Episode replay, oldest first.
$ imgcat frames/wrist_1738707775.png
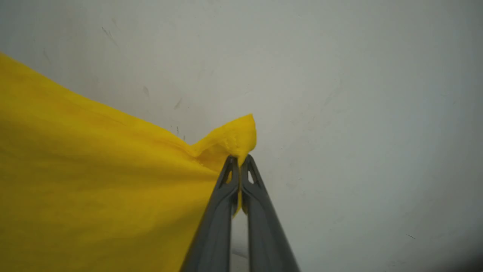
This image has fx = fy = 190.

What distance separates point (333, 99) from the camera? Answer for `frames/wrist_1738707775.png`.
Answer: 327 millimeters.
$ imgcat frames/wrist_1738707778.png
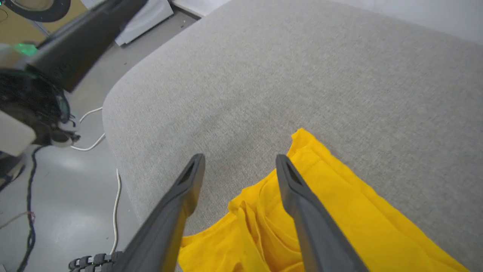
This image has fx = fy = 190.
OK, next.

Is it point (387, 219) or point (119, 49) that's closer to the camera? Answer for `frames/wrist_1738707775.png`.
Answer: Point (119, 49).
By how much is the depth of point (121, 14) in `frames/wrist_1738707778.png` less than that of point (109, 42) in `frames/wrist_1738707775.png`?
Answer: 194 millimeters.
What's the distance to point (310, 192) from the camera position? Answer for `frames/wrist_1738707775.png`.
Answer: 430 millimeters.
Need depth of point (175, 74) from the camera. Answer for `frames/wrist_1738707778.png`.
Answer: 333 millimeters.
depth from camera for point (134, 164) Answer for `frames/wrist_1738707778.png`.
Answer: 259 millimeters.
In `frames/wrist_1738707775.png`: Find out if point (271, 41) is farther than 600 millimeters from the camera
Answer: No.
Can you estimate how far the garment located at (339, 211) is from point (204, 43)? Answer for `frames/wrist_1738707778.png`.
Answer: 357 millimeters.
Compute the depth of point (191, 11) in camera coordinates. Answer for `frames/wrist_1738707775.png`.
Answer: 283 millimeters.
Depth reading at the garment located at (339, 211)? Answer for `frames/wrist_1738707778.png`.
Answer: 136 millimeters.
